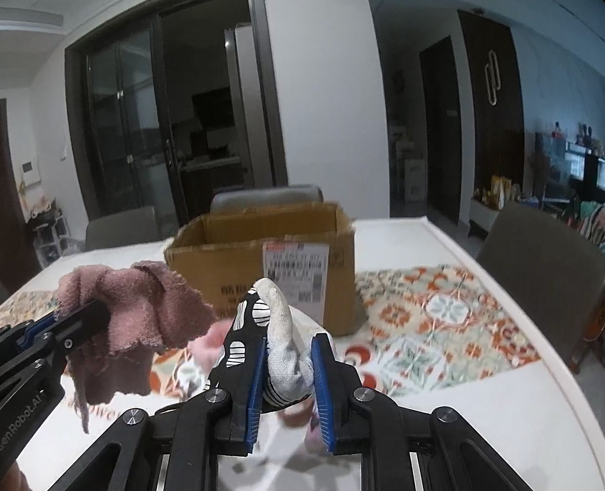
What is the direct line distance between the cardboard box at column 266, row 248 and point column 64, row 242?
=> About 219.9 cm apart.
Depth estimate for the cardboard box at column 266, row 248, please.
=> The camera is 30.1 cm from the cardboard box at column 266, row 248.
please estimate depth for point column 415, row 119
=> 319.9 cm.
